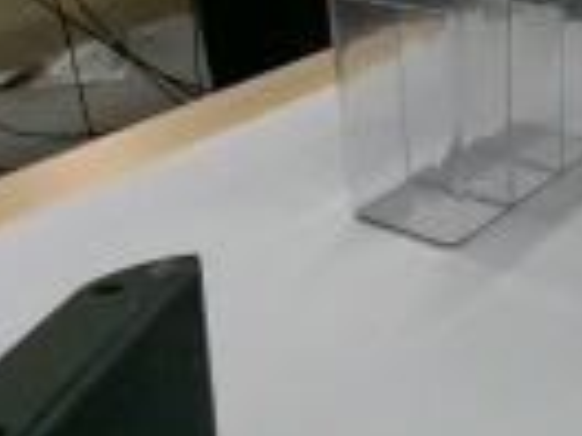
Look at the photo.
Which is further into the scene, the spot at (443,178) or the spot at (19,416)? the spot at (443,178)
Estimate how far from the lens the spot at (112,112) is. In inches, please. Round it. 80 inches
i need the depth for the spot at (496,72)
In inches, please. Round it. 15 inches
